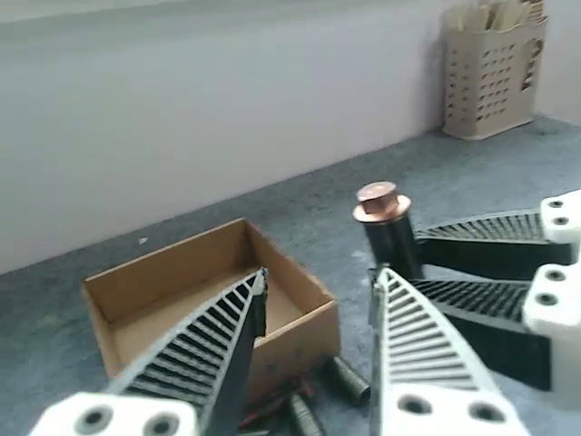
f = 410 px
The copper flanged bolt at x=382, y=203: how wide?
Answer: Roughly 0.020 meters
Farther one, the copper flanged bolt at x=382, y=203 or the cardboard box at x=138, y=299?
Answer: The cardboard box
